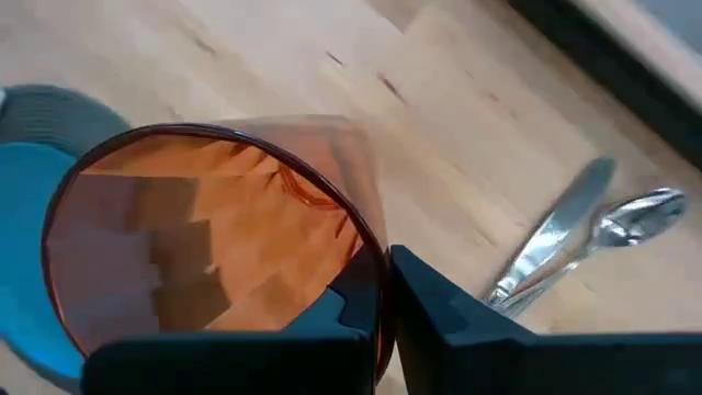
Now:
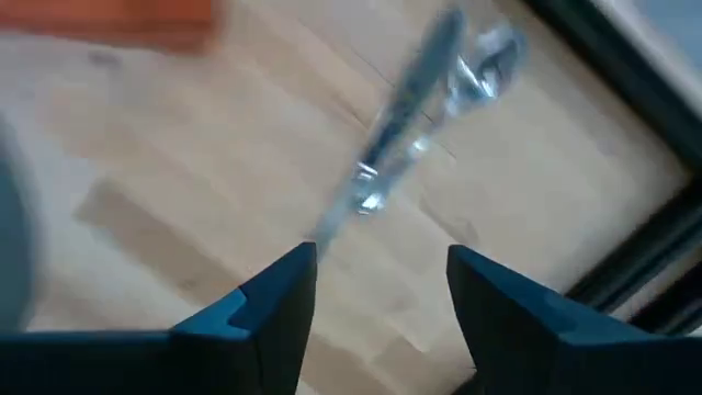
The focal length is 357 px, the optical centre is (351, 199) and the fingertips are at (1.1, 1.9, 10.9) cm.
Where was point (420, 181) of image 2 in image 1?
[553, 307]
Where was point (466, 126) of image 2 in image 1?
[606, 264]
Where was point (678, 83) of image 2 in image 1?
out of view
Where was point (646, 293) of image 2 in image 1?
out of view
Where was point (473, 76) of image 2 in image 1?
[621, 223]
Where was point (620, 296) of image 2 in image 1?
out of view
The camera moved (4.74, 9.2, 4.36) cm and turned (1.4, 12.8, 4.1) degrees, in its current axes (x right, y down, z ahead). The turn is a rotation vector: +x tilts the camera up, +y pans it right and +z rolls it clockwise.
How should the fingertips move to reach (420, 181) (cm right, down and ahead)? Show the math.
Same point in image 1: (553, 307)
Lens distortion: small
With the camera's turn undone = (553, 307) rotated by (-1.4, -12.8, -4.1) degrees = (466, 295)
Disparity in y = 295 - 181 = 114 px
Pixels from centre = 295 - 199 = 96 px
Depth = (focal length * move down - pixels from centre * move ahead) / disparity = (357 * 9.2 - 96 * 4.36) / 114 = (3284.4 - 418.56) / 114 = 2865.84 / 114 = 25.1 cm
Right of the camera = (x - centre x) * depth / focal length = (420 - 351) * 25.1 / 357 = 4.9 cm
Down from the camera = (y - centre y) * depth / focal length = (181 - 199) * 25.1 / 357 = -1.3 cm
From the fingertips = (right, down, depth) - fingertips = (4.9, -1.3, 25.1) - (1.1, 1.9, 10.9) = (3.8, -3.2, 14.2) cm
If I closed now, would that point be between the fingertips? no
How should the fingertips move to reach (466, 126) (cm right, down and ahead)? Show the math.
Same point in image 1: (606, 264)
Lens distortion: small
With the camera's turn undone = (606, 264) rotated by (-1.4, -12.8, -4.1) degrees = (505, 251)
Disparity in y = 251 - 126 = 125 px
Pixels from centre = 251 - 199 = 52 px
Depth = (focal length * move down - pixels from centre * move ahead) / disparity = (357 * 9.2 - 52 * 4.36) / 125 = (3284.4 - 226.72) / 125 = 3057.68 / 125 = 24.5 cm
Right of the camera = (x - centre x) * depth / focal length = (466 - 351) * 24.5 / 357 = 7.9 cm
Down from the camera = (y - centre y) * depth / focal length = (126 - 199) * 24.5 / 357 = -5.0 cm
From the fingertips = (right, down, depth) - fingertips = (7.9, -5.0, 24.5) - (1.1, 1.9, 10.9) = (6.8, -6.9, 13.6) cm
If I closed now, would that point be between the fingertips? no
